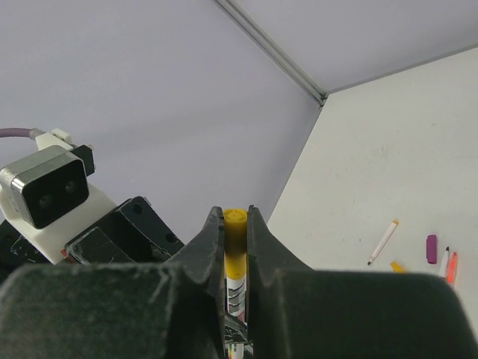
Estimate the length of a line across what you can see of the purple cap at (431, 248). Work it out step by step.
Real size ≈ 4.2 cm
Endpoints: (431, 235), (431, 263)
Apparent size = 263 − 235 = 28 px
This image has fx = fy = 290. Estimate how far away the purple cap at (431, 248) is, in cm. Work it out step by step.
Distance from the camera = focal length × real size / apparent size = 290 × 4.2 / 28 = 43.5 cm
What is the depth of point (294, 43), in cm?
77.6
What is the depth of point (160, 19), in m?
0.718
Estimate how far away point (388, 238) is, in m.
0.479
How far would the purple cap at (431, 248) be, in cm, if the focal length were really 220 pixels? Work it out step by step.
Distance from the camera = focal length × real size / apparent size = 220 × 4.2 / 28 = 33.0 cm
